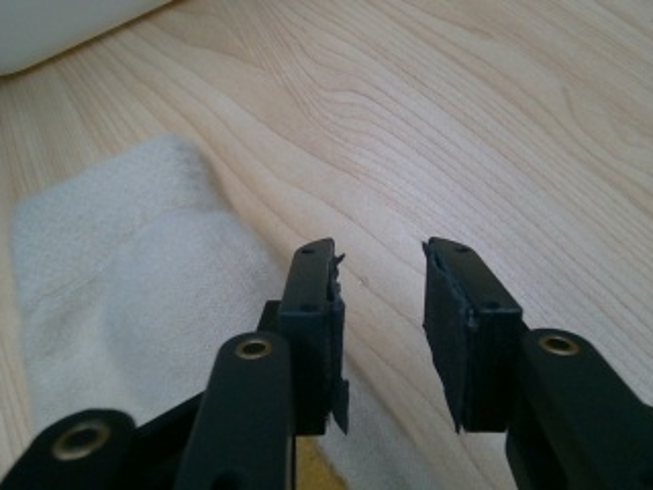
[request] At what distance from the camera does the glove seen at column 131, row 307 appear (inches)? Just the number.
[reply] 5.9
[request] What distance separates the point at column 623, row 109 from the camera (inches)? Just the number.
[reply] 7.0
[request] how far away is the point at column 651, row 262 from the camera in this shot
In inches, please. Just the number.
[reply] 5.8
[request] Give me the depth of the point at column 386, row 425. In inches, please. Just the number.
[reply] 5.2
[request] Between the glove seen at column 131, row 307 and the point at column 74, row 201, how far is it (inches)? Just the number.
[reply] 2.1
[request] Tell me the distance from the viewpoint to the point at column 31, row 323. In inches, please. Just the number.
[reply] 6.0
